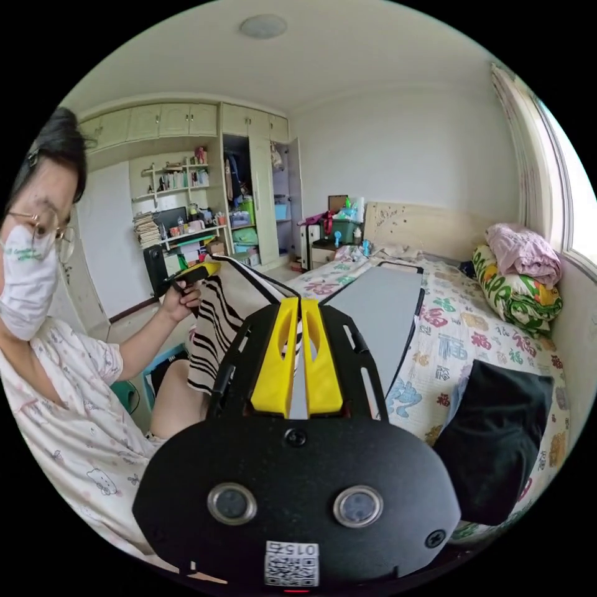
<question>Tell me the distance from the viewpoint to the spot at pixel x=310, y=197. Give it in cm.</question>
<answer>Roughly 383.3 cm.</answer>
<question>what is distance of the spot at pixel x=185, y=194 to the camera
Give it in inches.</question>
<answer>Roughly 118.7 in.</answer>
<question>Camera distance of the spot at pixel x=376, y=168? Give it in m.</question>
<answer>Roughly 2.623 m.</answer>
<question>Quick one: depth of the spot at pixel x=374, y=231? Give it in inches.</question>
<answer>Roughly 124.6 in.</answer>
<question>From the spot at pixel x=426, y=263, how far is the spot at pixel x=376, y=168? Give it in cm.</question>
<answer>Roughly 208.2 cm.</answer>
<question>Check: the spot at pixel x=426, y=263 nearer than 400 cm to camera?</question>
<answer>Yes.</answer>
